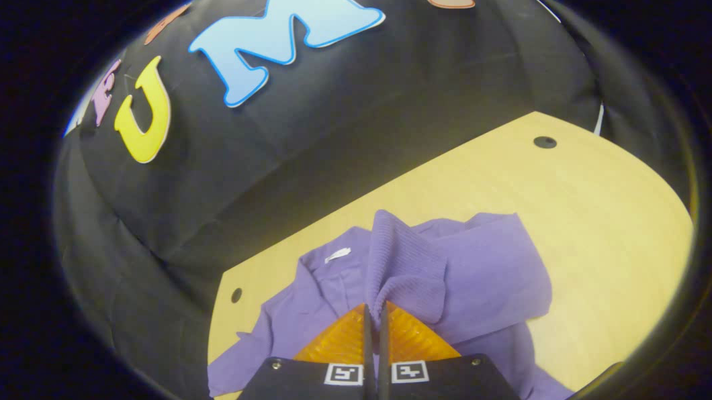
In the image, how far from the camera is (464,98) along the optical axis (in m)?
0.403

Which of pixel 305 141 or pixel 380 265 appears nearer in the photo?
pixel 380 265

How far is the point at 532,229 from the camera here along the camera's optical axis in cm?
21.6

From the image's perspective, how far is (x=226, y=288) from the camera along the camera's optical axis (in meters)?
0.541

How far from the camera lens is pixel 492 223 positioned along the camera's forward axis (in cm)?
22.5

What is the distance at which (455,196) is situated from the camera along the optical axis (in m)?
0.347

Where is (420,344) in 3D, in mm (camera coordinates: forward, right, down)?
(79, 29, 79)

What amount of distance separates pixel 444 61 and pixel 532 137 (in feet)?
0.895

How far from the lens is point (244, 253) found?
58.8 centimetres

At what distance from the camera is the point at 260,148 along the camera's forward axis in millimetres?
428

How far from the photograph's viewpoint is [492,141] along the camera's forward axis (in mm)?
411

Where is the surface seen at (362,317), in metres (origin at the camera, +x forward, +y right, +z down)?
(0.113, 0.002, 0.081)

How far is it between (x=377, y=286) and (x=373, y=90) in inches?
15.65

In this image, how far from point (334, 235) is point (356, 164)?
183 millimetres

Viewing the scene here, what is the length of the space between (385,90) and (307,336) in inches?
20.45

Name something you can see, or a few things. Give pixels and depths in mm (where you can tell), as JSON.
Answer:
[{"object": "black cloth wall", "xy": [374, 121], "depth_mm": 420}, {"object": "purple garment", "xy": [320, 295], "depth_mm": 318}, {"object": "small white neck tag", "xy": [336, 255], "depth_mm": 372}, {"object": "tabletop", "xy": [545, 143], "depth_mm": 312}, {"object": "light wooden table", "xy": [589, 201]}]

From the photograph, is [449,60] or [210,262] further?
[210,262]

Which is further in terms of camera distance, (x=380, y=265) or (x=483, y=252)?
(x=483, y=252)
